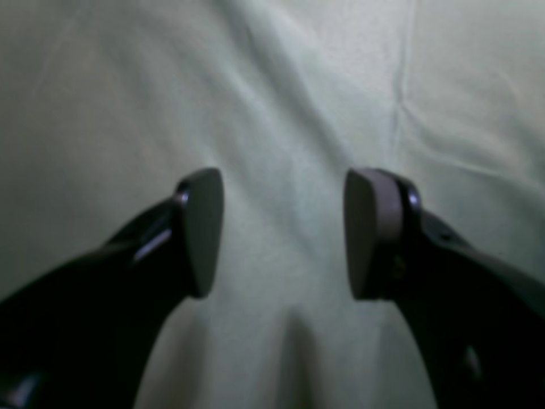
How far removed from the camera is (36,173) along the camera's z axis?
20.0cm

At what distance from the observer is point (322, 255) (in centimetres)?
16.9

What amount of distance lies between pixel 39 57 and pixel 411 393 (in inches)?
12.86

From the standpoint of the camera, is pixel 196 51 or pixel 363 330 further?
pixel 196 51

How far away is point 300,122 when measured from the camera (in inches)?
7.67

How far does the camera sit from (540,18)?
218 millimetres

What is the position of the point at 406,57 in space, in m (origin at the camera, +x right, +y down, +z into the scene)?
(0.092, -0.101, 0.208)

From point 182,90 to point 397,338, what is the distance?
0.20m

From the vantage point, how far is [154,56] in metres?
0.23

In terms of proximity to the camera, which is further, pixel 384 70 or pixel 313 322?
pixel 384 70

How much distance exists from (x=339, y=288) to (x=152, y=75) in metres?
0.19

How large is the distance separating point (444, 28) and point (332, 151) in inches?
5.18

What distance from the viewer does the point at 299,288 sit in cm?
16.5

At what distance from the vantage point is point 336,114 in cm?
19.6

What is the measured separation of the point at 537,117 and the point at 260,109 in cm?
18.3

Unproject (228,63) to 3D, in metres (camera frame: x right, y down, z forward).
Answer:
(-0.030, -0.098, 0.217)

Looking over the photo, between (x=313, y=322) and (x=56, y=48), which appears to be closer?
(x=313, y=322)

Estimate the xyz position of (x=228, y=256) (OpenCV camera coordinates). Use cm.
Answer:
(-2.4, 2.9, 17.2)

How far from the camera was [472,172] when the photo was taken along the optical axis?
7.13 inches

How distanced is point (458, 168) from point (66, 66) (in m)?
0.28

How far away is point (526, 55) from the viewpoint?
0.21 metres
